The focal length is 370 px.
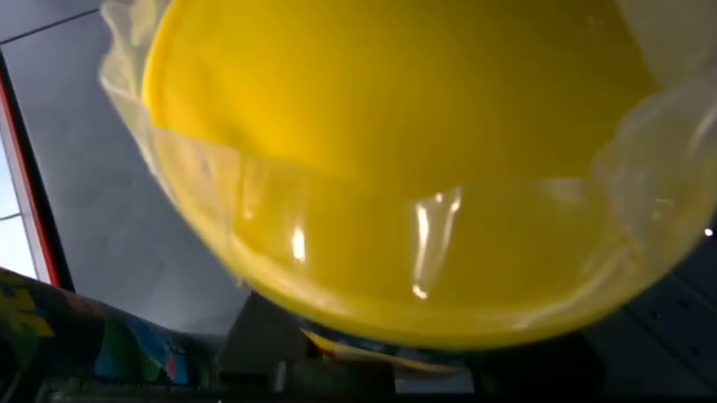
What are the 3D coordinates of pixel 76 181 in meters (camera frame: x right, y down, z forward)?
(-0.217, -0.016, 0.284)

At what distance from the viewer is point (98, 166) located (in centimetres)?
29.3

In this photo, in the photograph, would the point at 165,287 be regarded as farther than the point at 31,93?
No

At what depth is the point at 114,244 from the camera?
256mm

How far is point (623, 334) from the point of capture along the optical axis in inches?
8.46

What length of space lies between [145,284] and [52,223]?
0.095 m

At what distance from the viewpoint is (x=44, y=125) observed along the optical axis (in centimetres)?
31.6

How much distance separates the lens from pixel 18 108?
32.8 cm

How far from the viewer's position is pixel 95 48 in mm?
371

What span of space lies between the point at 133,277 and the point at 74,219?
72mm

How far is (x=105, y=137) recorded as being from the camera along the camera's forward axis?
0.308 m

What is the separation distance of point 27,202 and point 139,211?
8.9 centimetres

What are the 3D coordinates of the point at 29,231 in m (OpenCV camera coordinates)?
(-0.237, 0.021, 0.266)

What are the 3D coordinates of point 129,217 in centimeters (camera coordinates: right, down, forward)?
(-16.6, 1.1, 26.7)

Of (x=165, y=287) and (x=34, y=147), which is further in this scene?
(x=34, y=147)

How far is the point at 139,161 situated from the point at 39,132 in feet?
0.328

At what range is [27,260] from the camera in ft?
0.842

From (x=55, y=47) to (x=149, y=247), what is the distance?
0.277 metres

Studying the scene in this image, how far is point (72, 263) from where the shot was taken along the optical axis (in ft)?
0.818

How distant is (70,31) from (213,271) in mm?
338
